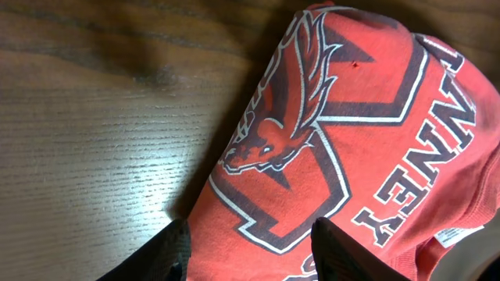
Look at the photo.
Does the part of the red cloth located at (363, 148) fall inside the left half of the frame?
=> no
Hit the white size tag located at (448, 236) from its right side, as seen in the image: would it move toward the picture's middle?
=> yes
